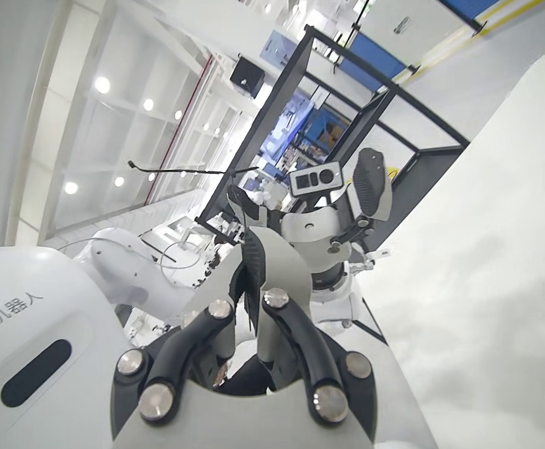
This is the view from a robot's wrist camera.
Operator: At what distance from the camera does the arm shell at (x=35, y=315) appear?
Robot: 0.6 ft
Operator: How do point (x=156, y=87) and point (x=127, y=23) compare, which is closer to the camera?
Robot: point (x=127, y=23)
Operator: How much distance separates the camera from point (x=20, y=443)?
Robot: 0.5 ft
